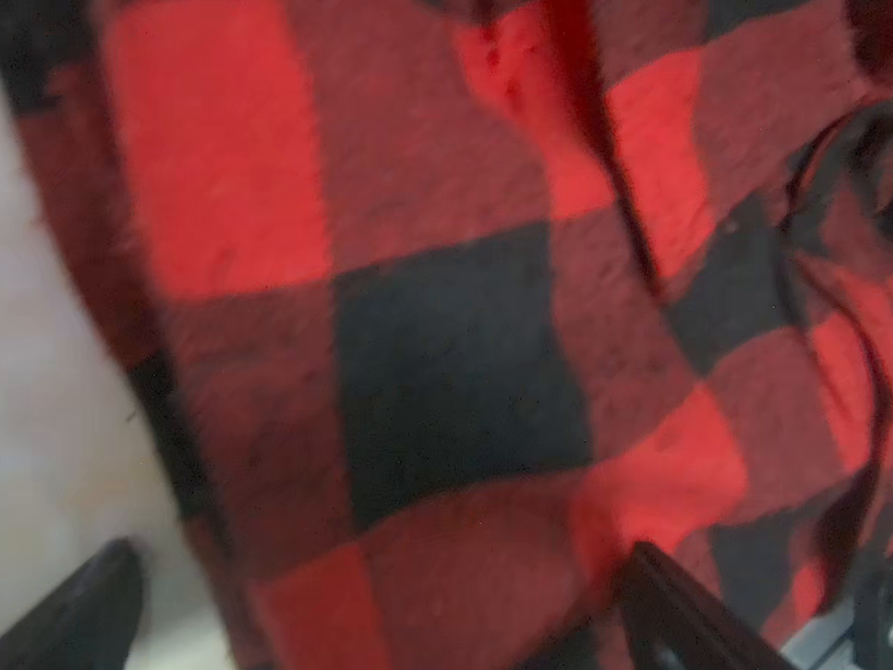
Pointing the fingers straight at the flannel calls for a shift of 1.6 centimeters to the right and 7.4 centimeters up.
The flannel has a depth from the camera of 7.6 centimeters.
